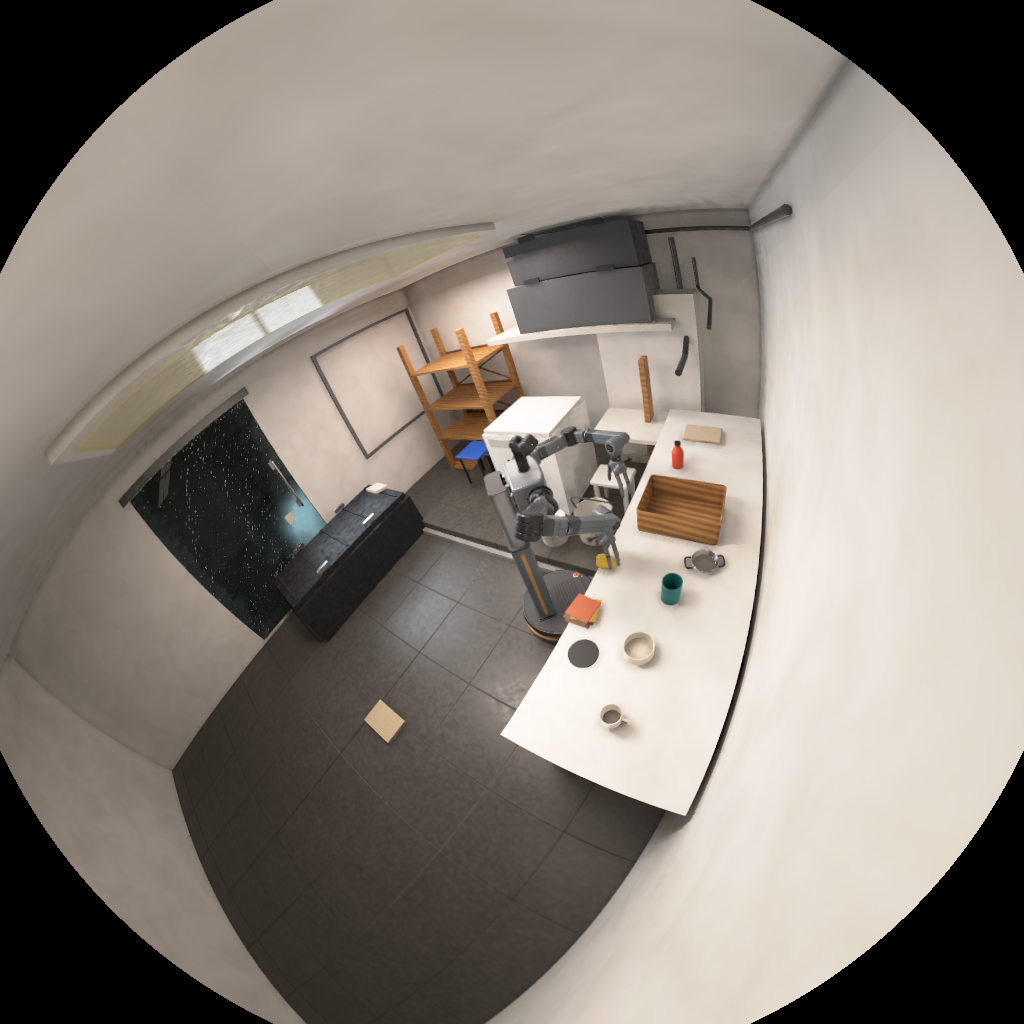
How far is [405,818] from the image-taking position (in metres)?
1.631

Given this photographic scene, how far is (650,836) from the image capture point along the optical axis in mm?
1222

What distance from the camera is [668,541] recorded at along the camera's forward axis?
1739mm

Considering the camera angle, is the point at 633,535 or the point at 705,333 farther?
the point at 705,333

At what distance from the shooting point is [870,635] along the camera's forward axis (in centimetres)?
26.0

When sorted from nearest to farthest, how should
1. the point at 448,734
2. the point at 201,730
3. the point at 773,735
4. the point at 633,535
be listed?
1. the point at 773,735
2. the point at 633,535
3. the point at 448,734
4. the point at 201,730

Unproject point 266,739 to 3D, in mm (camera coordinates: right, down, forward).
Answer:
(-2500, 2317, 2270)

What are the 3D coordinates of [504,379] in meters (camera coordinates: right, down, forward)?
(-0.101, -1.793, 4.371)

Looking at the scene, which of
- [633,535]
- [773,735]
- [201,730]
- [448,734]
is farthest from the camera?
[201,730]

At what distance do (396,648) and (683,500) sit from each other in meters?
2.671

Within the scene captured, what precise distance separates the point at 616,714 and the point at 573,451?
2.357 metres

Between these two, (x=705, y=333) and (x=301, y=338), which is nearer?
(x=705, y=333)

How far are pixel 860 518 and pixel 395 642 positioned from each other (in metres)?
3.280

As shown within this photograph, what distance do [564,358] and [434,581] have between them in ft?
9.471

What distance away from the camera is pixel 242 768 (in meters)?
2.001

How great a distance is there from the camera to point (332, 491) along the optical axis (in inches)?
154.94

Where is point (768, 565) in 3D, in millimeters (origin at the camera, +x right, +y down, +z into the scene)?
(1203, 251, 1268)

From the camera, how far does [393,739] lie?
2.155 m

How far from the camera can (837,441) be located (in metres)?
0.523

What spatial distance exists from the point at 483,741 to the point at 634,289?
140.66 inches

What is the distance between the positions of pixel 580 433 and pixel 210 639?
4.483 metres

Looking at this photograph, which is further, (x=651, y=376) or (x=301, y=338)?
(x=301, y=338)

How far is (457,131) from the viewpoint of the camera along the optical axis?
0.335 metres
